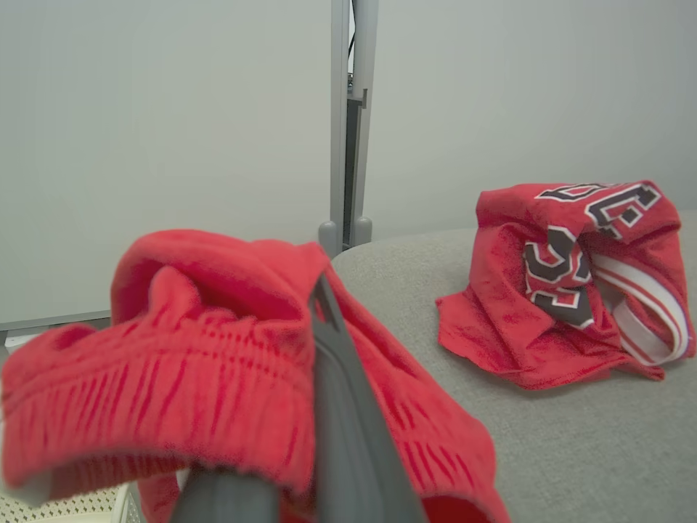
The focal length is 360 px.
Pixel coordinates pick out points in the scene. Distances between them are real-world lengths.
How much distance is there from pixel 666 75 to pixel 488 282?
81.5cm

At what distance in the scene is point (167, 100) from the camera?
0.55 meters

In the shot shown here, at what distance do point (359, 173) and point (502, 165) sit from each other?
31.5 centimetres

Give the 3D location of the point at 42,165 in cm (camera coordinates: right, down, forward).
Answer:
(-53.3, -16.8, 54.3)

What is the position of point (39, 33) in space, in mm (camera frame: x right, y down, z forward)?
(-459, -344, 452)

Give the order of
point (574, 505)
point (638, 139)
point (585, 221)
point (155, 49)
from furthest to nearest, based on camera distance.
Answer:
1. point (638, 139)
2. point (155, 49)
3. point (585, 221)
4. point (574, 505)

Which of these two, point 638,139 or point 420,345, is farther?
point 638,139

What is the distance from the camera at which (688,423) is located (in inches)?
9.83

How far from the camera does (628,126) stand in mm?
817

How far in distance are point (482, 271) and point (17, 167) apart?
738 mm

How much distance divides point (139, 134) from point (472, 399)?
0.63 m

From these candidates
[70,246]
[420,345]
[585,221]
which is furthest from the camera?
[70,246]

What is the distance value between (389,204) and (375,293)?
1.420 ft

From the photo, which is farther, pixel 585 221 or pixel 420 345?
pixel 420 345

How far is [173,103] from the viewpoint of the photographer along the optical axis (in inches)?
22.01

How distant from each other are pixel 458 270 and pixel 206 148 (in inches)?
18.86

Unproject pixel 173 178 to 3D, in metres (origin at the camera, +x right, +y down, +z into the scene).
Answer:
(-0.327, -0.156, 0.622)

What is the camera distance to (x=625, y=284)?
271mm

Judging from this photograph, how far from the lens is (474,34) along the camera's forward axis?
2.084 feet

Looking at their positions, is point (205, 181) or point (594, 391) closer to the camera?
point (594, 391)

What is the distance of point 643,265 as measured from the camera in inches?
10.45

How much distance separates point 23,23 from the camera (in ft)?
1.44

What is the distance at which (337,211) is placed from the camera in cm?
76.0
